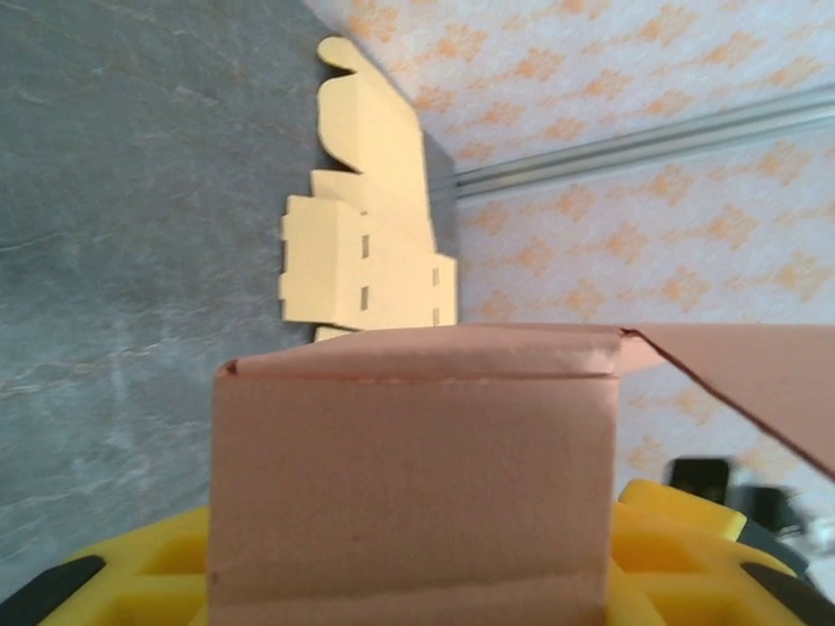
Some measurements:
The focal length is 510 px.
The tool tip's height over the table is 8.2 in.
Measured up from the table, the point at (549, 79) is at 6.6 in.
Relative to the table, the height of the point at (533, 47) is 6.4 in.
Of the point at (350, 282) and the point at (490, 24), the point at (490, 24) is higher.
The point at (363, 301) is 1.1 in above the table.
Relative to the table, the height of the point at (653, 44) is 10.8 in.
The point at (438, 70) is 2.5 in above the table.
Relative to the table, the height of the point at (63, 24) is 0.0 in.
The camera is 9.9 in above the table.
